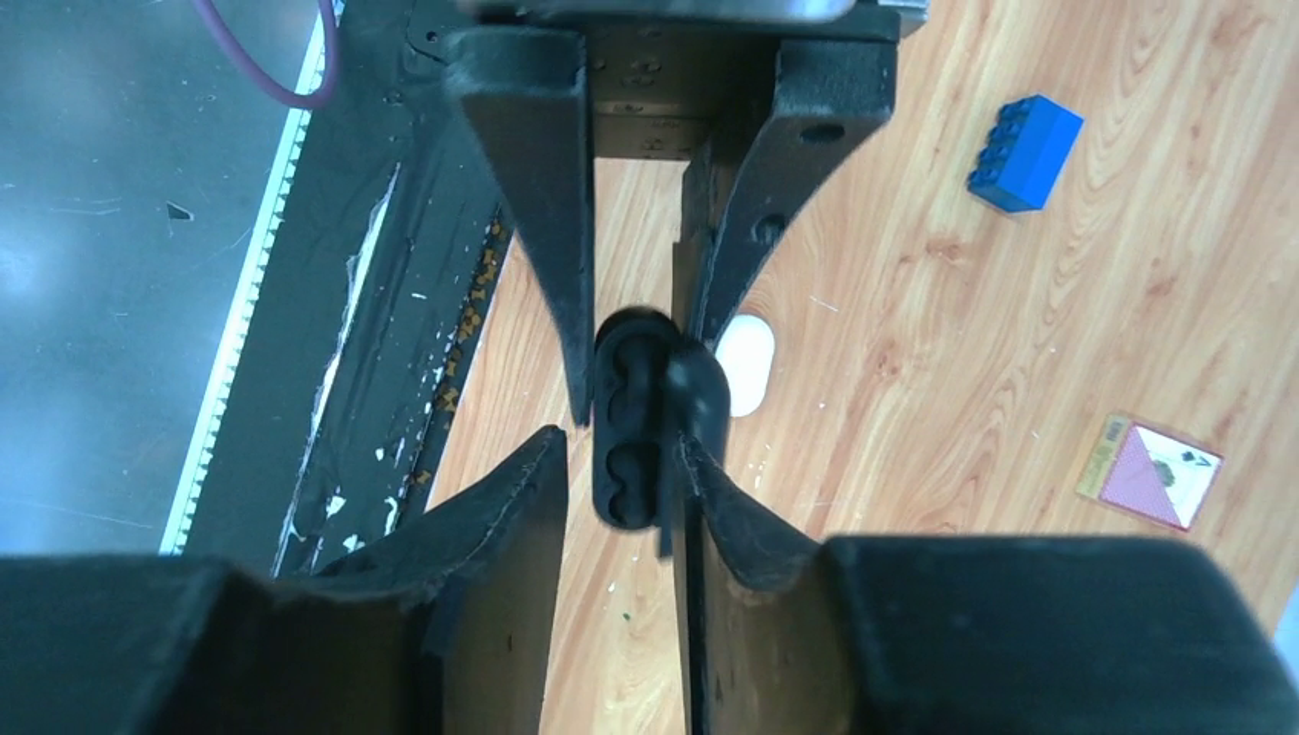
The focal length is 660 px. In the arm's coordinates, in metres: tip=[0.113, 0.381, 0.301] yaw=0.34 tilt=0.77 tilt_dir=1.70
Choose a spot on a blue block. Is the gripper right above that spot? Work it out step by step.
Blue block: at (1034, 133)
Where the gripper would land: (602, 419)
Offset right in the picture: about 0.310 m
Offset up in the picture: about 0.129 m
Picture right, in the arm's axes = (cos(yaw), sin(yaw)) = (cos(0.34), sin(0.34)) = (0.943, 0.333)
Picture up, in the arm's axes = (-sin(yaw), cos(yaw)) = (-0.333, 0.943)
Move = offset right * picture right + offset up * picture up = 0.310 * (0.943, 0.333) + 0.129 * (-0.333, 0.943) = (0.249, 0.225) m
Target = tip + move = (0.113, 0.381) + (0.249, 0.225) = (0.362, 0.606) m
Distance to move = sqrt(0.249^2 + 0.225^2) = 0.336 m
Lined up (within 0.02 m)? 0.336 >= 0.02, so no
